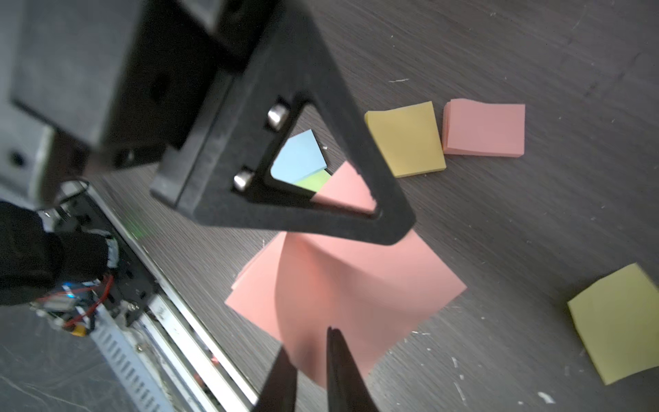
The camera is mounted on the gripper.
Measured across, the pink page near (484,127) comes to 2.0 in.
The depth of the pink page near (484,127) is 9.4 in.
